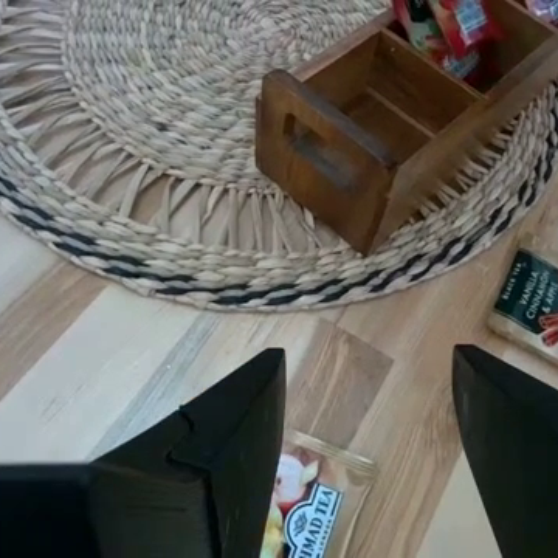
**How far do the fingertips need to slide left or right to match up with the cream sachet at x=301, y=499 in inches? Reply in plain English.**
Taken left-right from the claw, the cream sachet at x=301, y=499 is located 0.8 inches to the left.

**If the end effector travels 4.2 inches straight along where it's pointed, does it stop short of the cream sachet at x=301, y=499? (yes/no)**
No

**Measure how far the cream sachet at x=301, y=499 sits above or below the gripper's centerline in the wrist view. Report lengths in inches. Reply in plain English.**
For the arm to point straight at the cream sachet at x=301, y=499, its up/down shift in the gripper's own frame is 3.6 inches down.

